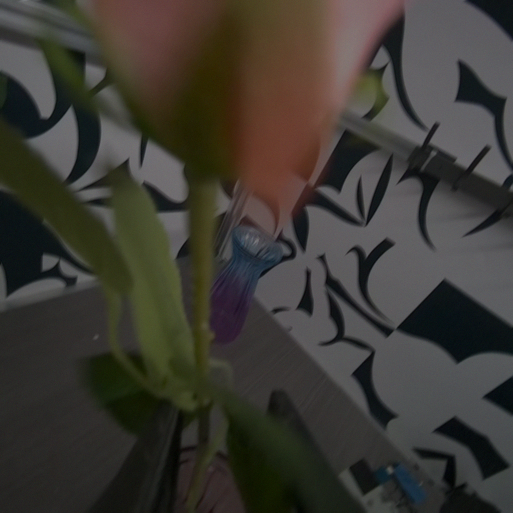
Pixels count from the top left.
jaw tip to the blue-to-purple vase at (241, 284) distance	45 cm
